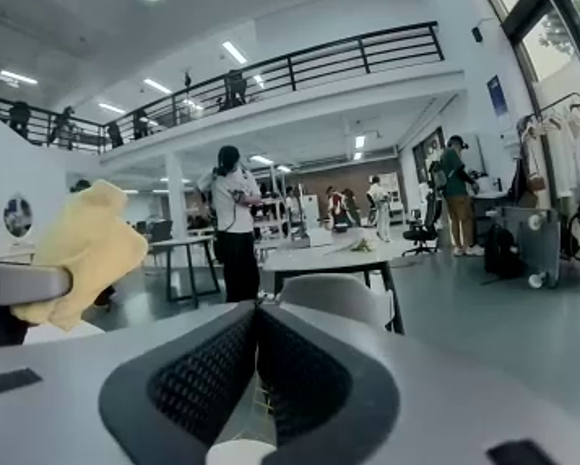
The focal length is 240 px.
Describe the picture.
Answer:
Dark gripper jaws point into a large, bright workspace with tables, chairs, several people and an upper level with a railing, while a crumpled yellow item is held up at the left.
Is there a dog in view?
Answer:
No, there is no dog in view.
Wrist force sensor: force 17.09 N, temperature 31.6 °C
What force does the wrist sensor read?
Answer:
The wrist sensor reads a force of 17.09 N.
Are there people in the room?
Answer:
Yes, several people.
please estimate depth for the cloth located at (82, 251)
In meters, please. Leave out the unit.
Answer:
0.18
